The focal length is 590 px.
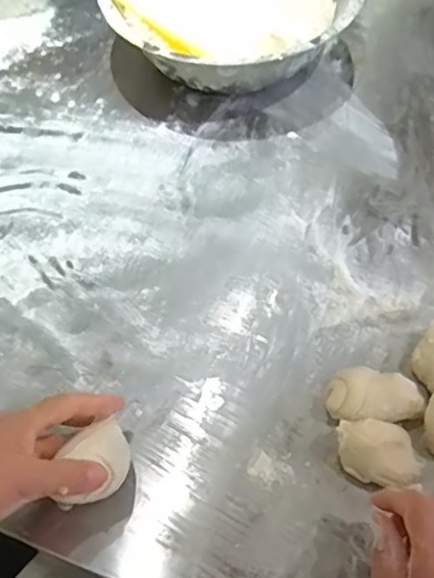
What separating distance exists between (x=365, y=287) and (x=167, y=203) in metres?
0.215

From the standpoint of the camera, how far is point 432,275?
55.4cm

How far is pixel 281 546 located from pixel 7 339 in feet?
0.969

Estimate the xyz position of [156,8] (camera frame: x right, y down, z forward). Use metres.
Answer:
(-0.069, -0.316, 0.707)

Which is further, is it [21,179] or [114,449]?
[21,179]

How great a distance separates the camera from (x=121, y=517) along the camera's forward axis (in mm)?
435

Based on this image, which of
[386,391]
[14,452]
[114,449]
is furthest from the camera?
[386,391]

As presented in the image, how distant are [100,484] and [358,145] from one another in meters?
0.451

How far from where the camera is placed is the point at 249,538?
0.429m

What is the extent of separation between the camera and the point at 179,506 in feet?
1.447

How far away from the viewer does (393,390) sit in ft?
1.499

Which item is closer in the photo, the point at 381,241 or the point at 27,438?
the point at 27,438

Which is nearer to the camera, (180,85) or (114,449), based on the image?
(114,449)

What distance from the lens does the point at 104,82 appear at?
0.716 m

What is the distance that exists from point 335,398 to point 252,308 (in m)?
0.119

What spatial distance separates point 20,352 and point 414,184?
41.9 cm

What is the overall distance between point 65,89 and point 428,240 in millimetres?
443

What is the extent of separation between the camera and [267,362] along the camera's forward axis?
19.98 inches

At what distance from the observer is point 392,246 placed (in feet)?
1.886

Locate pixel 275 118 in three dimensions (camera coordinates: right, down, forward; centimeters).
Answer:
(6.5, -18.7, 67.7)

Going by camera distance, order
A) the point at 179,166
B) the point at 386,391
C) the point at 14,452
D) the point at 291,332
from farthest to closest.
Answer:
1. the point at 179,166
2. the point at 291,332
3. the point at 386,391
4. the point at 14,452

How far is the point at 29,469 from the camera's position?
36.2 centimetres

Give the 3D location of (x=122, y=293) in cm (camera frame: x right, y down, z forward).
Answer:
(-8.7, 0.5, 55.2)
